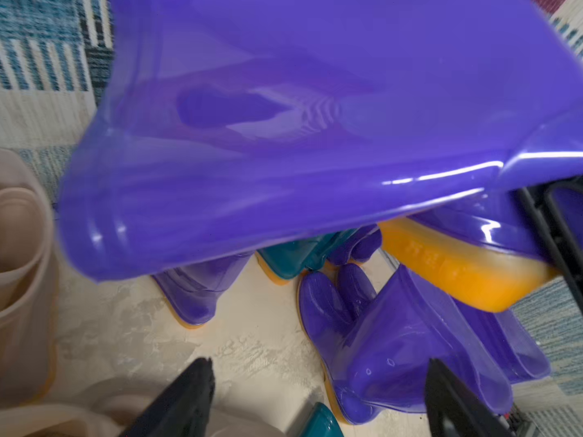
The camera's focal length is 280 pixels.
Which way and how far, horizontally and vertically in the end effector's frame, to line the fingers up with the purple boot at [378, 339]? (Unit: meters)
0.073 m right, 0.196 m down

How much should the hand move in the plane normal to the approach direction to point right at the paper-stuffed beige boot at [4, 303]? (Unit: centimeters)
20.8 cm left, 4.1 cm down

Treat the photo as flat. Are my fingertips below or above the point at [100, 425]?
Above

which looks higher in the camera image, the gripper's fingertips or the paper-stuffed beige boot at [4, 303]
The paper-stuffed beige boot at [4, 303]

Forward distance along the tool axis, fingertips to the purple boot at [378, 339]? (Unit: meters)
0.181 m

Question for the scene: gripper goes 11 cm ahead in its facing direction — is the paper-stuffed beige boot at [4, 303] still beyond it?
No

